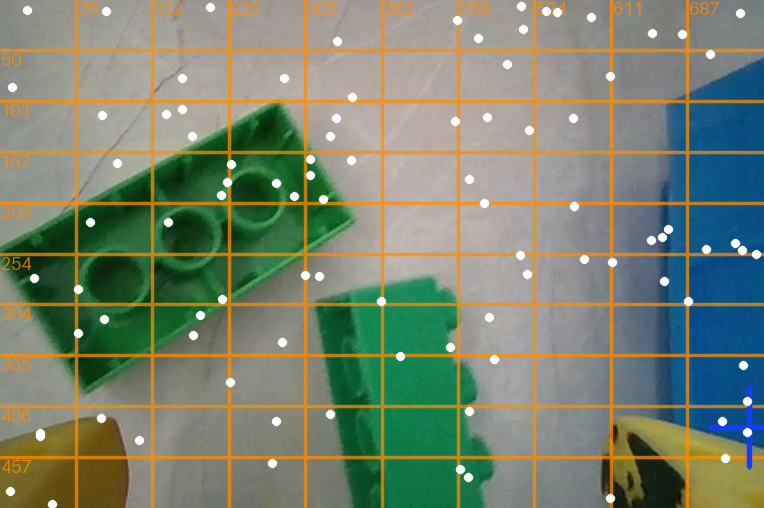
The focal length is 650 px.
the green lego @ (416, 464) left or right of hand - right
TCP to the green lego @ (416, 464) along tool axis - 0.9 in
